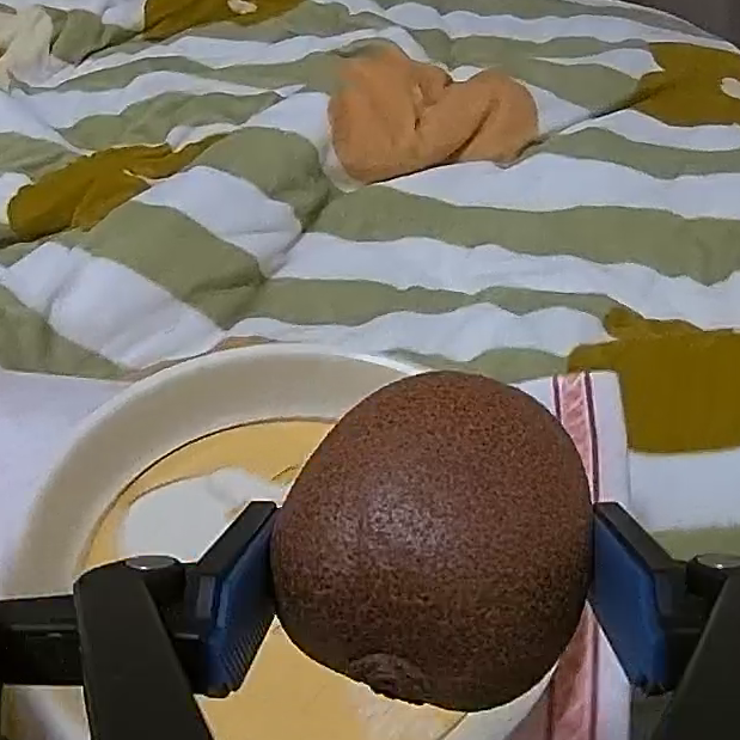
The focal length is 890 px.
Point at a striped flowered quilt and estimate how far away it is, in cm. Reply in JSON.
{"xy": [120, 158], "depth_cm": 82.9}
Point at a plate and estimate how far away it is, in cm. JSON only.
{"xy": [246, 385], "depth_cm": 36.5}
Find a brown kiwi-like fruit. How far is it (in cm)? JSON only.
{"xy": [432, 531], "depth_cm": 11.6}
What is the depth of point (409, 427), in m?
0.127
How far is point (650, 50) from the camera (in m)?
1.041
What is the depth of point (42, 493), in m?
0.305
